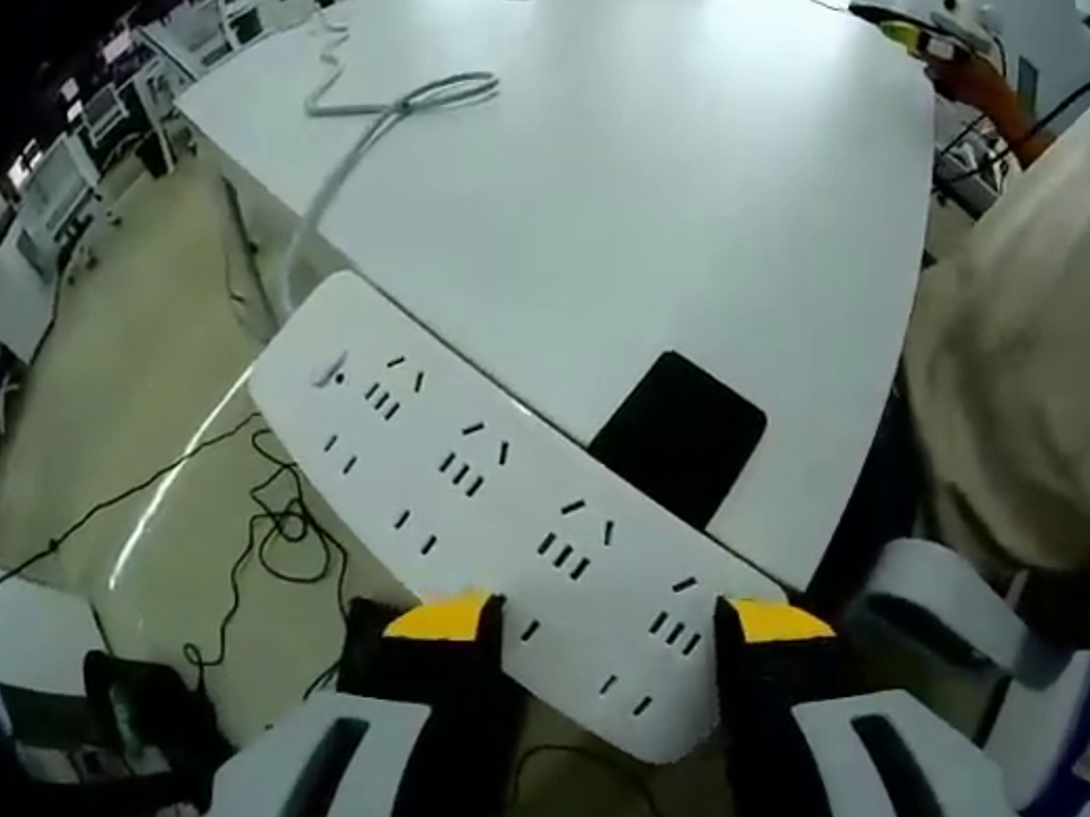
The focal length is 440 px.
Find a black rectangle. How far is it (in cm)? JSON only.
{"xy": [679, 437], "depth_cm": 15.8}
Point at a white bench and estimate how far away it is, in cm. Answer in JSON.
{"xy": [696, 166], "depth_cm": 23.3}
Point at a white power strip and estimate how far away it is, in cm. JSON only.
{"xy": [490, 503], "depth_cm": 13.2}
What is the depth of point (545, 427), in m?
0.143
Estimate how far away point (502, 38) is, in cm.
33.3
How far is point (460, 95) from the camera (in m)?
0.256
